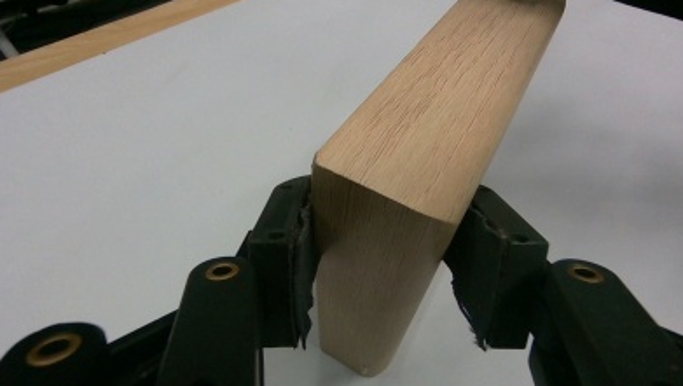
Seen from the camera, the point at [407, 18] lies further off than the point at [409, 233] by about 28.8 cm.
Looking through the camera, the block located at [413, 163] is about 7.5 cm away.
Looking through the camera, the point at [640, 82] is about 29.6 cm away.
